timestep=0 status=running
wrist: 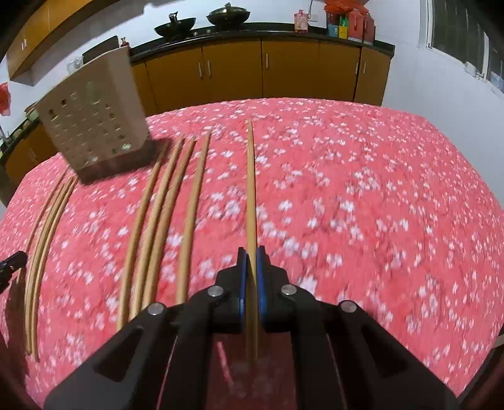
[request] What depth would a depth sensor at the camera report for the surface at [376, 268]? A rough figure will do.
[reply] The camera sees the surface at [376, 268] at a depth of 117 mm.
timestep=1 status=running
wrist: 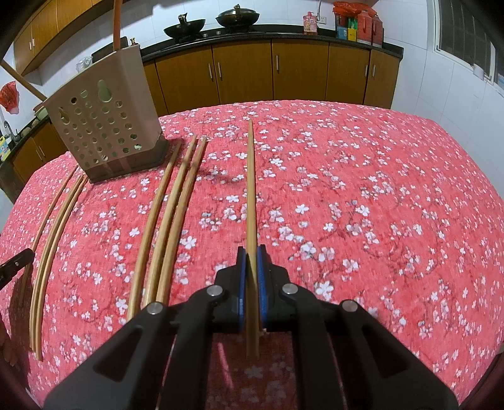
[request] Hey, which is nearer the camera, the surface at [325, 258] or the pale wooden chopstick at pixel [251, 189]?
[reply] Between the surface at [325, 258] and the pale wooden chopstick at pixel [251, 189], the one that comes first in depth is the surface at [325, 258].
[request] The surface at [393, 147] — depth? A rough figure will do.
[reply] The depth of the surface at [393, 147] is 215 mm.
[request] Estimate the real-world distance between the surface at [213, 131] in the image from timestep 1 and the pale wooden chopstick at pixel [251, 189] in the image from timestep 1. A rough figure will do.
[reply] distance from the surface at [213, 131] in the image from timestep 1 to the pale wooden chopstick at pixel [251, 189] in the image from timestep 1 is roughly 125 mm
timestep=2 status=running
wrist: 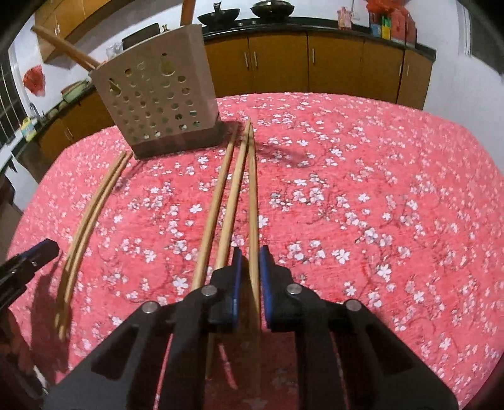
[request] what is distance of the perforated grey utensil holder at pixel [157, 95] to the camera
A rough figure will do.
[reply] The range from the camera to the perforated grey utensil holder at pixel [157, 95] is 162 mm.
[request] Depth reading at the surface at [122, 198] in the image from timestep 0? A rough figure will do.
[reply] Along the camera's viewing axis, the surface at [122, 198] in the image from timestep 0 is 174 mm out.
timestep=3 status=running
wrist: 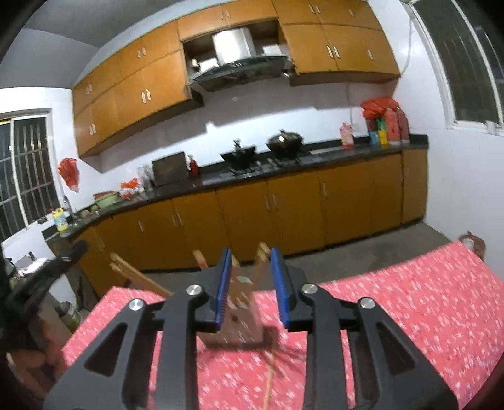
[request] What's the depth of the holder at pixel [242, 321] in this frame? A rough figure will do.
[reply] The depth of the holder at pixel [242, 321] is 270 mm.
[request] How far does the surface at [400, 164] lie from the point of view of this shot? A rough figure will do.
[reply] The range from the camera to the surface at [400, 164] is 1241 mm.
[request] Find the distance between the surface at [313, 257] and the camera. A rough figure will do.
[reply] The distance between the lens and the surface at [313, 257] is 1510 mm.
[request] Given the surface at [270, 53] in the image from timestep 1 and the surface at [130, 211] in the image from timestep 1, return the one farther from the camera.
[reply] Of the surface at [270, 53] in the image from timestep 1 and the surface at [130, 211] in the image from timestep 1, the one farther from the camera is the surface at [270, 53] in the image from timestep 1.
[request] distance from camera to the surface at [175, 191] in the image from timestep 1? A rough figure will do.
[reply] The distance between the lens and the surface at [175, 191] in the image from timestep 1 is 174 mm.
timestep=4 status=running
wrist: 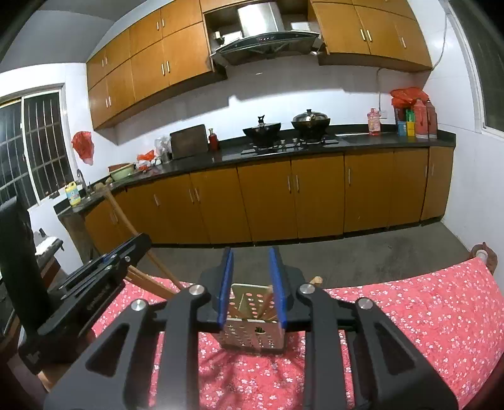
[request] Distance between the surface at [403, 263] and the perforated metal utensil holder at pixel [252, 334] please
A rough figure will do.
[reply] The real-world distance between the surface at [403, 263] and the perforated metal utensil holder at pixel [252, 334] is approximately 1359 mm.
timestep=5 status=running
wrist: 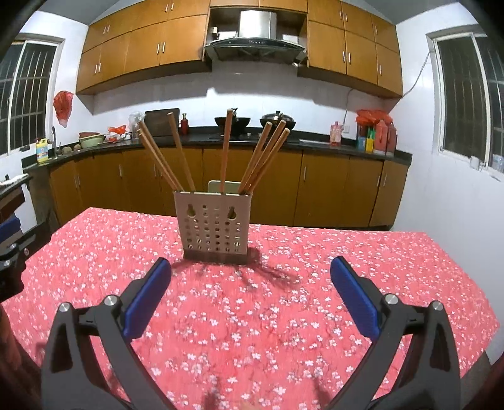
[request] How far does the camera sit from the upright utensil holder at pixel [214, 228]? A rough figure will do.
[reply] The distance between the camera and the upright utensil holder at pixel [214, 228] comes out to 333 mm.
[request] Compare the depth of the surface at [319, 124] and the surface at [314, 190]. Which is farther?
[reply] Between the surface at [319, 124] and the surface at [314, 190], the object deeper in the scene is the surface at [319, 124].
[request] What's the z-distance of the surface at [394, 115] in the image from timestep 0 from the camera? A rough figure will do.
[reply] The camera sees the surface at [394, 115] in the image from timestep 0 at a depth of 312 mm.
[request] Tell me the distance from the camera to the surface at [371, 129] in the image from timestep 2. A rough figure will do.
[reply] The image puts the surface at [371, 129] in the image from timestep 2 at a depth of 218 mm.
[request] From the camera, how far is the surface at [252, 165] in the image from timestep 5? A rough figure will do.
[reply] As far as I can tell, the surface at [252, 165] in the image from timestep 5 is 267 mm from the camera.
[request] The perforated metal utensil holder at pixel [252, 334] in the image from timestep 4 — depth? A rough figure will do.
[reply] The estimated depth of the perforated metal utensil holder at pixel [252, 334] in the image from timestep 4 from the camera is 250 mm.
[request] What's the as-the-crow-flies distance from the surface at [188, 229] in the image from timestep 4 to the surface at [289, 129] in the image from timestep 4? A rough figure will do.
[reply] The real-world distance between the surface at [188, 229] in the image from timestep 4 and the surface at [289, 129] in the image from timestep 4 is approximately 1302 mm.
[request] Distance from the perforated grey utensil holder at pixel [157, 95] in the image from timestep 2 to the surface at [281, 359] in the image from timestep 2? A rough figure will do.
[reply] Measured in 3D, the distance from the surface at [281, 359] in the image from timestep 2 to the perforated grey utensil holder at pixel [157, 95] in the image from timestep 2 is 249 mm.
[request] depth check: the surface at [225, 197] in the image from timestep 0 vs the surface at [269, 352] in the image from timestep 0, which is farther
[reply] In terms of distance to the camera, between the surface at [225, 197] in the image from timestep 0 and the surface at [269, 352] in the image from timestep 0 the larger belongs to the surface at [225, 197] in the image from timestep 0.
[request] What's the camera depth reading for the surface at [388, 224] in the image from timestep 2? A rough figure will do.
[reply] The range from the camera to the surface at [388, 224] in the image from timestep 2 is 130 mm.
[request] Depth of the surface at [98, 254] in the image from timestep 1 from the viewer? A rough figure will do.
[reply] The depth of the surface at [98, 254] in the image from timestep 1 is 134 mm.
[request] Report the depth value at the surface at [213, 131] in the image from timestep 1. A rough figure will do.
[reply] As far as I can tell, the surface at [213, 131] in the image from timestep 1 is 246 mm from the camera.
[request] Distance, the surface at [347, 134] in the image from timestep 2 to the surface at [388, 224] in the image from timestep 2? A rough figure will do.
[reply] distance from the surface at [347, 134] in the image from timestep 2 to the surface at [388, 224] in the image from timestep 2 is roughly 131 mm
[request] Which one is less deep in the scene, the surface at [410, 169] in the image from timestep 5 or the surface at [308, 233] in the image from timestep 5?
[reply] Comparing the surface at [410, 169] in the image from timestep 5 with the surface at [308, 233] in the image from timestep 5, the nearer to the camera is the surface at [308, 233] in the image from timestep 5.
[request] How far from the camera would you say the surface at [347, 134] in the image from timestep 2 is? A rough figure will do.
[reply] The surface at [347, 134] in the image from timestep 2 sits 209 mm from the camera.
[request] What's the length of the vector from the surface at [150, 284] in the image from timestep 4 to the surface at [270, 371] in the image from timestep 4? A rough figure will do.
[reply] The direct distance between the surface at [150, 284] in the image from timestep 4 and the surface at [270, 371] in the image from timestep 4 works out to 256 mm.
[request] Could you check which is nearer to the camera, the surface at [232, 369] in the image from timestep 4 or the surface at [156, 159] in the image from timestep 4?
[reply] From the camera's viewpoint, the closer of the surface at [232, 369] in the image from timestep 4 and the surface at [156, 159] in the image from timestep 4 is the surface at [232, 369] in the image from timestep 4.
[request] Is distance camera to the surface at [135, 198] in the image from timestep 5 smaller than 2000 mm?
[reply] yes
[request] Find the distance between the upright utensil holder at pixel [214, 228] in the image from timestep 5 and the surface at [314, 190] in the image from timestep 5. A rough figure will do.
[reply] Straight-line distance, the upright utensil holder at pixel [214, 228] in the image from timestep 5 to the surface at [314, 190] in the image from timestep 5: 1344 mm.
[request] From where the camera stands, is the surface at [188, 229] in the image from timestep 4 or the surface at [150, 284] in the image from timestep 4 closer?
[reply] The nearer to the camera, of the surface at [188, 229] in the image from timestep 4 and the surface at [150, 284] in the image from timestep 4, is the surface at [150, 284] in the image from timestep 4.
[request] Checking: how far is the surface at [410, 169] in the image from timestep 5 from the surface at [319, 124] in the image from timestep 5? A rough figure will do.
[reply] A straight line from the surface at [410, 169] in the image from timestep 5 to the surface at [319, 124] in the image from timestep 5 would be 1076 mm long.
